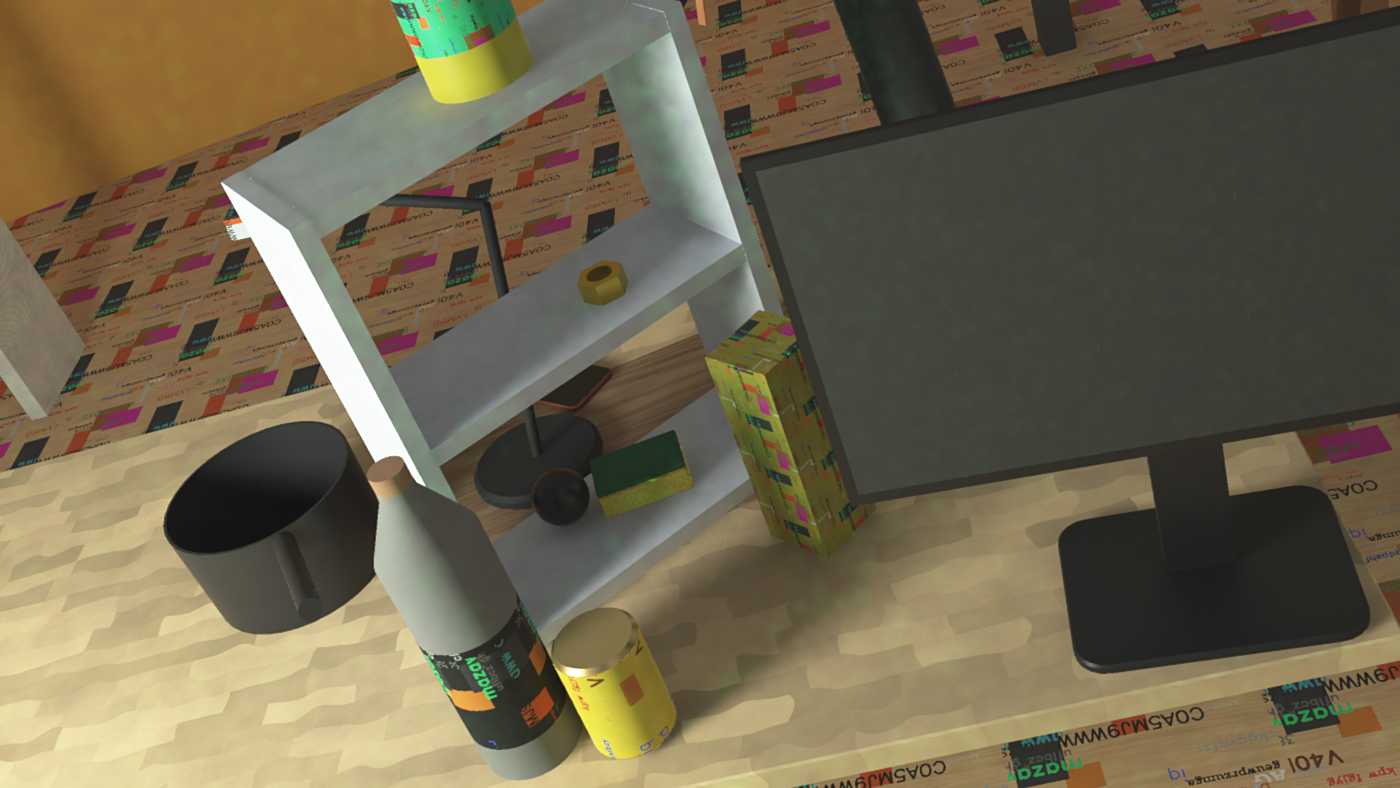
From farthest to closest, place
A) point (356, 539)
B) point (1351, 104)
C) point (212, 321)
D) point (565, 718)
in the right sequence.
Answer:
point (212, 321) > point (356, 539) > point (565, 718) > point (1351, 104)

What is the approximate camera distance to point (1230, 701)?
6.196 feet

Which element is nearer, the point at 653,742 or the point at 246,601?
the point at 653,742

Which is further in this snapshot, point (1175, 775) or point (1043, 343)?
point (1175, 775)

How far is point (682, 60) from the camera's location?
1.270 m

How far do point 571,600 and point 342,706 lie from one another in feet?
0.771

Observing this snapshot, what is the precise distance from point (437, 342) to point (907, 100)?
491mm

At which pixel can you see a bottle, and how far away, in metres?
[471,625], 1.183 metres

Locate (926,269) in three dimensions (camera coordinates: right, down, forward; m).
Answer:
(0.158, -0.087, 1.070)

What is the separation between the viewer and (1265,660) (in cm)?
115.4

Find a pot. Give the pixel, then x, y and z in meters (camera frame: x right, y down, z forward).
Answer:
[262, 505], at (-0.475, 0.121, 1.669)

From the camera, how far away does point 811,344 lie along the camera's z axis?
1.118 meters

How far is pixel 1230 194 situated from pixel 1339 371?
0.174 m

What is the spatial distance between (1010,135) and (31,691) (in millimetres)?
1167

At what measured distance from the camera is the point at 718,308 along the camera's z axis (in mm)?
1499

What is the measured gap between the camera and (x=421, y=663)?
143.8 centimetres

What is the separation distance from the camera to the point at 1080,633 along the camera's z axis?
121.5 cm

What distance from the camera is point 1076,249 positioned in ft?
3.447

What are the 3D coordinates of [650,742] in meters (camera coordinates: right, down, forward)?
(-0.040, 0.285, 1.256)
